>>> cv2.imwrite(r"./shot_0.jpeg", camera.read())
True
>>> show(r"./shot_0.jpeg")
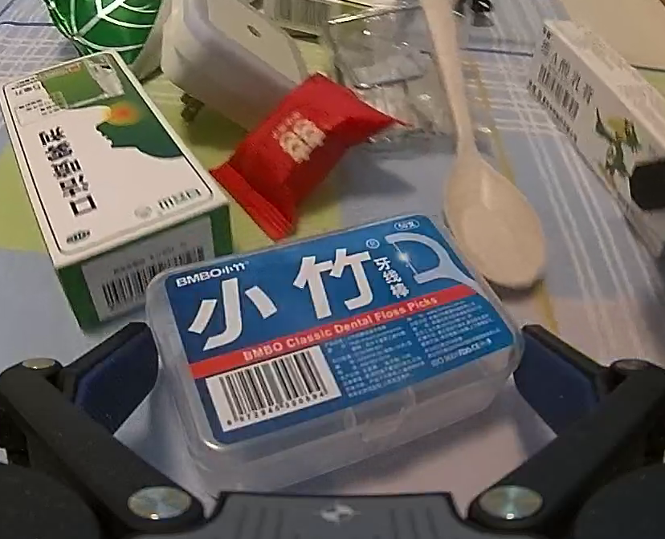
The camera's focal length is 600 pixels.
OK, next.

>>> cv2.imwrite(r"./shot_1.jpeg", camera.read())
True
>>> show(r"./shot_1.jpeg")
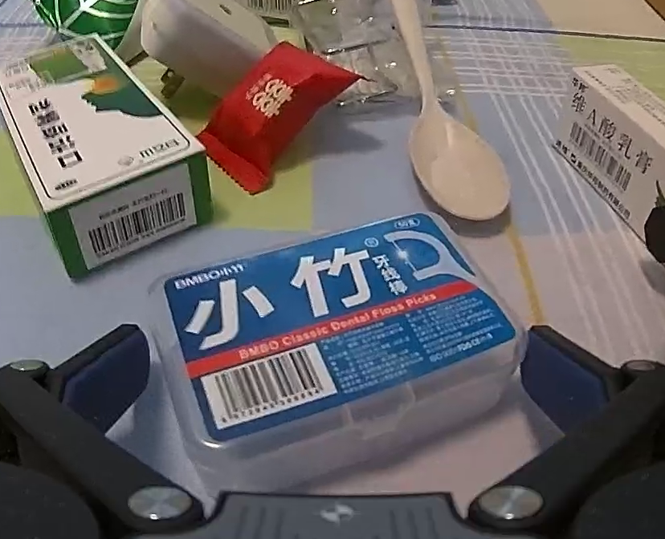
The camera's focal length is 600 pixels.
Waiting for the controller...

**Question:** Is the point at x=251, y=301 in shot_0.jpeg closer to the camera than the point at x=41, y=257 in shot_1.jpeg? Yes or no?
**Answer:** yes

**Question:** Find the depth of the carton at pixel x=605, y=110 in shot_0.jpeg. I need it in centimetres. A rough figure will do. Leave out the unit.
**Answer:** 23

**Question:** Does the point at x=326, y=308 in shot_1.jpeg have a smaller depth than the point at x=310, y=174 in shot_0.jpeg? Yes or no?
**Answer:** yes

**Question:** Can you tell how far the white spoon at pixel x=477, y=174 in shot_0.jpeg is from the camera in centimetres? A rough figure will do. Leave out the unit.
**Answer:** 22

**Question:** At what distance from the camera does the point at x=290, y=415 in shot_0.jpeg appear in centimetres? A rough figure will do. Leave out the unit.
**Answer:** 12

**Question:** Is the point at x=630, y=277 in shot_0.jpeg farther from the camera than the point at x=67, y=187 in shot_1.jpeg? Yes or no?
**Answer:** yes

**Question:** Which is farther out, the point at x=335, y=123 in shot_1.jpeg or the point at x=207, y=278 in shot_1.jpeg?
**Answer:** point at x=335, y=123 in shot_1.jpeg

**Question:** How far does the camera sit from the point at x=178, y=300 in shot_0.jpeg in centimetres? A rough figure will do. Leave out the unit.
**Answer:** 14

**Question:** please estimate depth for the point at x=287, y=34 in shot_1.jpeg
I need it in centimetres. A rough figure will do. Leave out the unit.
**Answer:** 32

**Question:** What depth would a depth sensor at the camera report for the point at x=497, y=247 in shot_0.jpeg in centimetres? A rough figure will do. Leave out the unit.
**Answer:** 20

